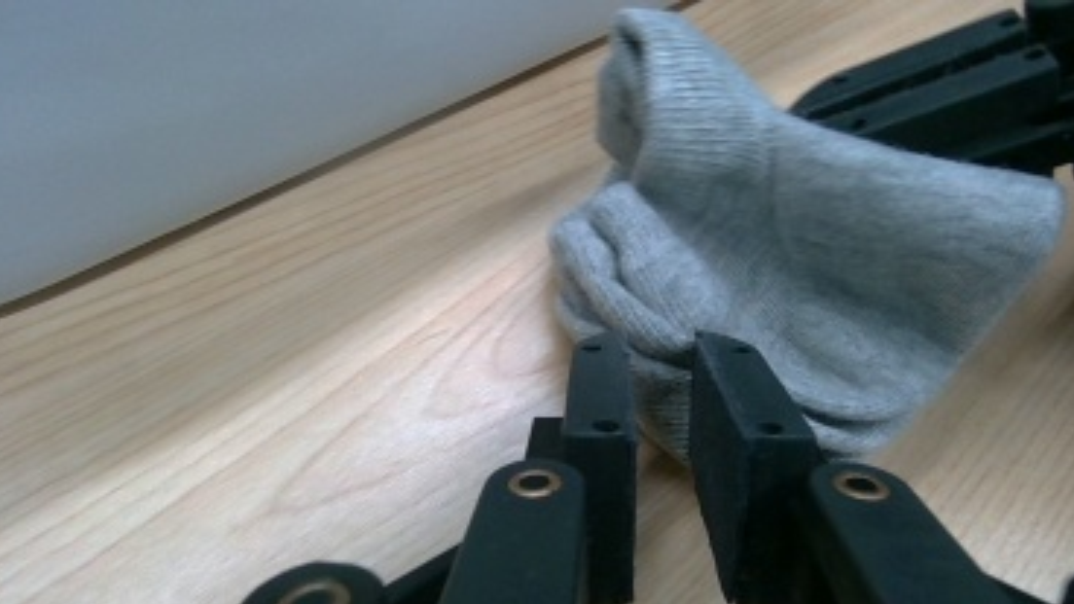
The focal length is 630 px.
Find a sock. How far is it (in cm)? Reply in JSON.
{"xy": [798, 264], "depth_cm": 10.5}
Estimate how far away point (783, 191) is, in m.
0.104
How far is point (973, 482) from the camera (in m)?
0.126
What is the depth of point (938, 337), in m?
0.096
